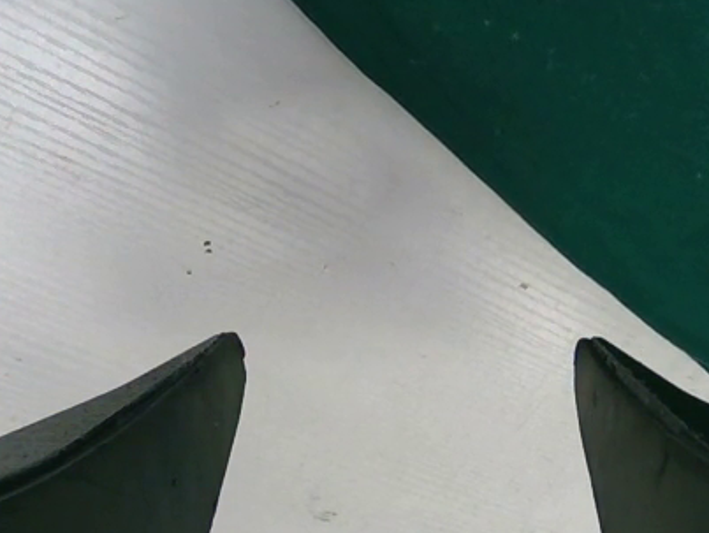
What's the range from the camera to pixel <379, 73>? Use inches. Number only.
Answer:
8.0
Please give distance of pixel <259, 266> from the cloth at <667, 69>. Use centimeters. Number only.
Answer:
14.5
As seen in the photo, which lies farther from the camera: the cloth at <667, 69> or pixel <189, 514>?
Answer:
cloth at <667, 69>
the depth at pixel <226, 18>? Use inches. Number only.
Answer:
7.6
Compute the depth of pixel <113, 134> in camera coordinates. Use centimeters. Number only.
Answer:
20.3
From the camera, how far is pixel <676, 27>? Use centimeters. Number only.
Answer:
20.1
